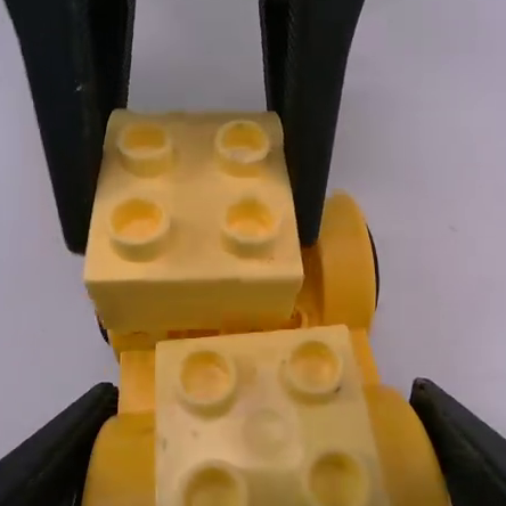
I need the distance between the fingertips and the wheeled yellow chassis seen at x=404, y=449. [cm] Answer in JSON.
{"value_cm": 3.4}

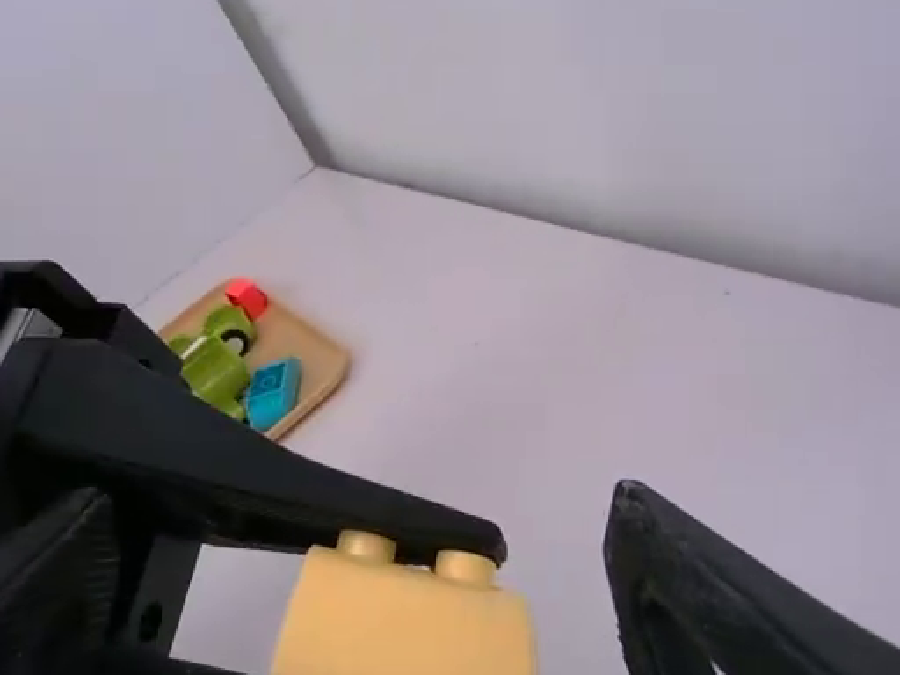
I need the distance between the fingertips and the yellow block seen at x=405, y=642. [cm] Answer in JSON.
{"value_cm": 1.6}

